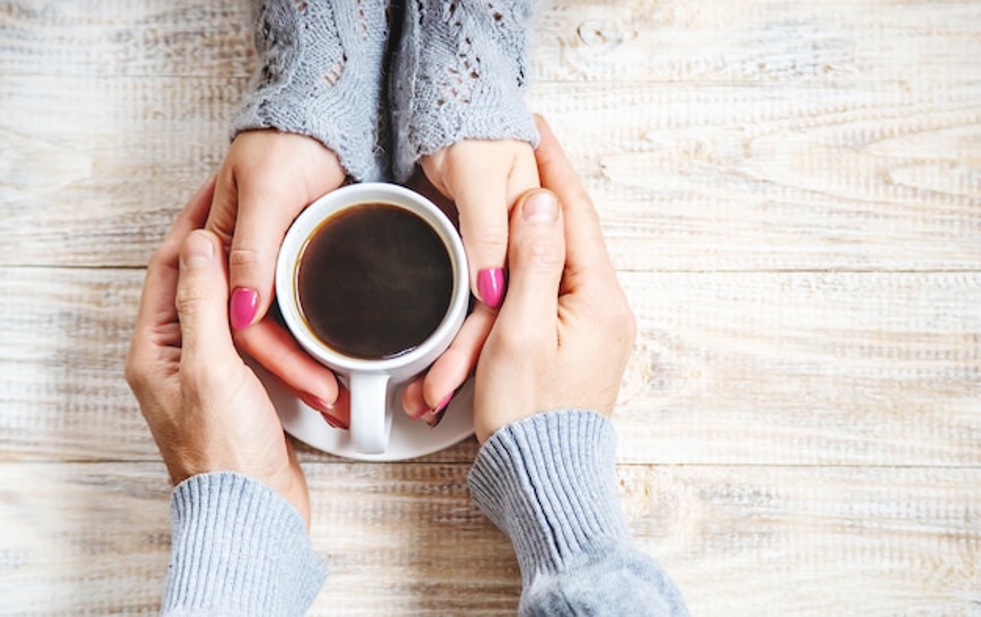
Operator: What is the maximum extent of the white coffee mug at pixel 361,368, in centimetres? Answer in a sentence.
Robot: Physically, the white coffee mug at pixel 361,368 is about 11.4 cm in length.
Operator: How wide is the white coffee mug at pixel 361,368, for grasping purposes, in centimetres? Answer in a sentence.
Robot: The physical width of the white coffee mug at pixel 361,368 comes out to 7.8 cm.
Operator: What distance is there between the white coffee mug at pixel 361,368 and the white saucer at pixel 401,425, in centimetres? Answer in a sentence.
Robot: A string stretched from the white coffee mug at pixel 361,368 to the white saucer at pixel 401,425 would measure 6.1 cm.
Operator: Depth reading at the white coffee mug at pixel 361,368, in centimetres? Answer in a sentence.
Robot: The white coffee mug at pixel 361,368 sits 57.2 cm from the camera.
